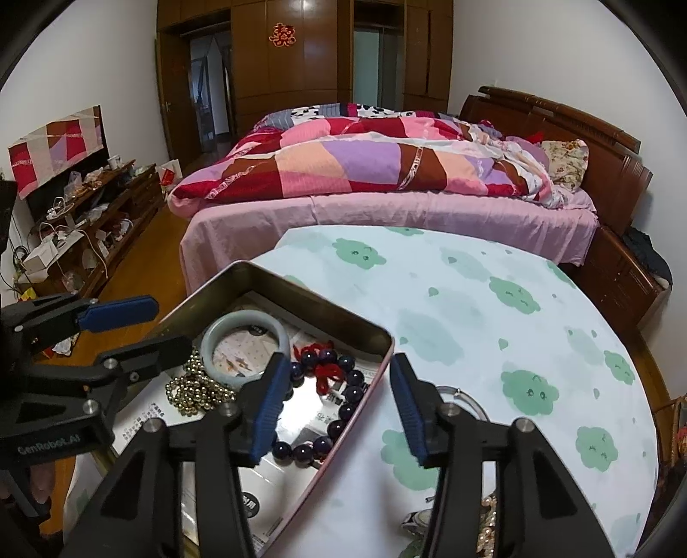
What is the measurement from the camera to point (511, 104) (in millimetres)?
1405

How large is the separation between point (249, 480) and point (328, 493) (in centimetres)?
5.1

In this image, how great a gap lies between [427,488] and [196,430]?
0.495ft

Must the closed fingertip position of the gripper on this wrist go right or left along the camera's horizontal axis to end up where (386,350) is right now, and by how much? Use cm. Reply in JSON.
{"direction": "right", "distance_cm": 3.5}

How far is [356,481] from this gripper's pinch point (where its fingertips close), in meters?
0.09

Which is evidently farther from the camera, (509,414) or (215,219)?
(215,219)

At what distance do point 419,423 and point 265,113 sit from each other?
3315 mm

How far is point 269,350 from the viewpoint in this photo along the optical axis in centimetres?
20.5

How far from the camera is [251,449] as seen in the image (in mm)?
63

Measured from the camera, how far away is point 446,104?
8.248 feet

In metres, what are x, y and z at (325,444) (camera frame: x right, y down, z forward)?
(-0.006, 0.094, 0.145)

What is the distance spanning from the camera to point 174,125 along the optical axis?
90.92 inches

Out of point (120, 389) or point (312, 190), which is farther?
point (312, 190)

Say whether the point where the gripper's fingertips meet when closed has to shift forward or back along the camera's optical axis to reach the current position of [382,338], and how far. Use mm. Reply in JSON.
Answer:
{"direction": "forward", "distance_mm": 51}

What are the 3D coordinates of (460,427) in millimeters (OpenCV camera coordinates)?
(36, 39, 62)

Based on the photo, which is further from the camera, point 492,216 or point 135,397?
point 492,216

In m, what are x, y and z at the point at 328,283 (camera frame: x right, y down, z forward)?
(-0.007, -0.010, 0.264)

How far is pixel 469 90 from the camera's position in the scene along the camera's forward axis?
204.5 cm

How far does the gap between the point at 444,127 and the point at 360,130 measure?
485mm

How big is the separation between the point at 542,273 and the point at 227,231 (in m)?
0.77

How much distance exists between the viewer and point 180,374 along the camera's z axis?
17.7 centimetres

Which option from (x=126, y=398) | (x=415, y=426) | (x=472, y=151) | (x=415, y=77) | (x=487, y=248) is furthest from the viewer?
(x=415, y=77)

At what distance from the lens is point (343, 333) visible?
0.20 m

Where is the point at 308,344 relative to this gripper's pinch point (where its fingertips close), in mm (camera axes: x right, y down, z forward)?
(-23, 5, 83)

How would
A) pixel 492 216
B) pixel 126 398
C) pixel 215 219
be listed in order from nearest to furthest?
pixel 126 398
pixel 215 219
pixel 492 216

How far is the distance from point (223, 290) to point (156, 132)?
3163 millimetres

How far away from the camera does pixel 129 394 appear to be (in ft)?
0.48
